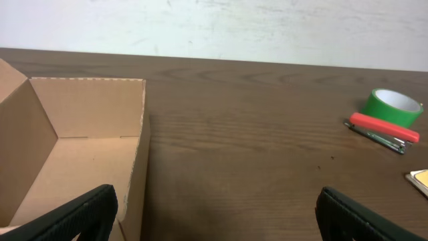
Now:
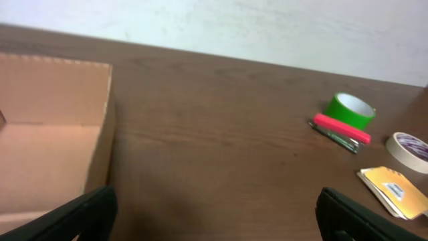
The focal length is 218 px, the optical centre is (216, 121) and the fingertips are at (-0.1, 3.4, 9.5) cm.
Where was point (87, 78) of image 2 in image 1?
[123, 94]
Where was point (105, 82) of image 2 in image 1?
[140, 96]
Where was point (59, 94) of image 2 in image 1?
[100, 109]
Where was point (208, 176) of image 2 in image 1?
[241, 182]
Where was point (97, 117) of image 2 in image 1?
[134, 129]
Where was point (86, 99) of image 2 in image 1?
[124, 113]
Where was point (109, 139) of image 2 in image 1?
[146, 149]
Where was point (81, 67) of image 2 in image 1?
[118, 84]
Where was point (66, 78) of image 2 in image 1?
[106, 95]
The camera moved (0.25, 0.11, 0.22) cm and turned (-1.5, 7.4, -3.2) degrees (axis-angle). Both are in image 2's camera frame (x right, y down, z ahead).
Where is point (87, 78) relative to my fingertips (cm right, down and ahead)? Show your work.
In image 1: (123, 94)
Lens distortion: small
Corrected for the turn = (123, 94) rotated by (1.5, -7.4, 3.2) degrees = (89, 80)
Disparity in x = 89 - 87 = 2 px, too small to triangulate
Estimated depth ≈ 26.1 cm
Right of the camera ≈ -15.6 cm
Down from the camera ≈ -5.1 cm
Offset = (right, down, depth) - fingertips = (-15.6, -5.1, 26.1) - (-0.1, 3.4, 9.5) = (-15.5, -8.5, 16.6) cm
If I closed now, would that point be between the fingertips? no
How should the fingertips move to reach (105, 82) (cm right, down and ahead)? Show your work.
In image 1: (140, 96)
Lens distortion: small
Corrected for the turn = (140, 96) rotated by (1.5, -7.4, 3.2) degrees = (108, 83)
Disparity in x = 108 - 105 = 3 px, too small to triangulate
Estimated depth ≈ 27.0 cm
Right of the camera = (x - centre x) · depth / focal length = (105 - 216) · 27.0 / 218 = -13.7 cm
Down from the camera = (y - centre y) · depth / focal length = (82 - 121) · 27.0 / 218 = -4.8 cm
Offset = (right, down, depth) - fingertips = (-13.7, -4.8, 27.0) - (-0.1, 3.4, 9.5) = (-13.6, -8.2, 17.5) cm
If I closed now, would that point be between the fingertips? no
